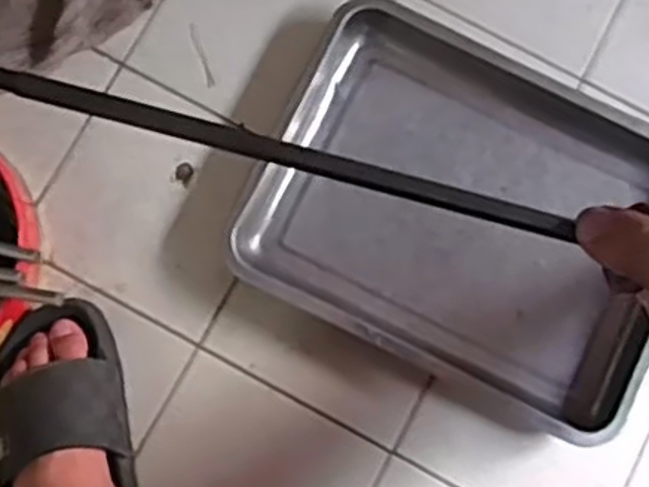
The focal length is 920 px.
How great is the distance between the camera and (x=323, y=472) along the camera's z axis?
827 mm

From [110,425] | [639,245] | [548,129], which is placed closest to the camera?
[639,245]

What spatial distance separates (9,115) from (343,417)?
411mm

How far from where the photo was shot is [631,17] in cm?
89.8

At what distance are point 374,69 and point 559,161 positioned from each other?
19.7cm

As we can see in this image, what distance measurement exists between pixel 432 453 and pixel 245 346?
0.194 m

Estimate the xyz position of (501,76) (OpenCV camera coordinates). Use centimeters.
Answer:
(16.9, -16.0, 86.8)

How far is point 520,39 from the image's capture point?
894 millimetres

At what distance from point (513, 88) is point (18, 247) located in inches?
18.62

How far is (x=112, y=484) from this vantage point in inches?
30.36

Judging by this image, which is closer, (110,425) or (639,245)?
(639,245)

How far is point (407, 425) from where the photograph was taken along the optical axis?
82.6 cm

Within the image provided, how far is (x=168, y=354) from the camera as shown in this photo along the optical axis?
84.1 cm

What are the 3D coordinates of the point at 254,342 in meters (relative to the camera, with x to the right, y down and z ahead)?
(-0.064, 0.091, 0.850)

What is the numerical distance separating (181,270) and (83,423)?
16.7 centimetres

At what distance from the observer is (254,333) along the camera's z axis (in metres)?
0.851

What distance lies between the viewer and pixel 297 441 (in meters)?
0.832

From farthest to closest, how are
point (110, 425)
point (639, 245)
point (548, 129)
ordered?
point (548, 129)
point (110, 425)
point (639, 245)

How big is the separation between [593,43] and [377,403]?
1.330 feet

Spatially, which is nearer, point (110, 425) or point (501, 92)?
point (110, 425)

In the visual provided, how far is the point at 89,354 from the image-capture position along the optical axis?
2.694 feet

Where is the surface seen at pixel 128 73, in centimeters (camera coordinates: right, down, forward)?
(-19.1, -16.6, 89.3)

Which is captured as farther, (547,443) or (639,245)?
(547,443)
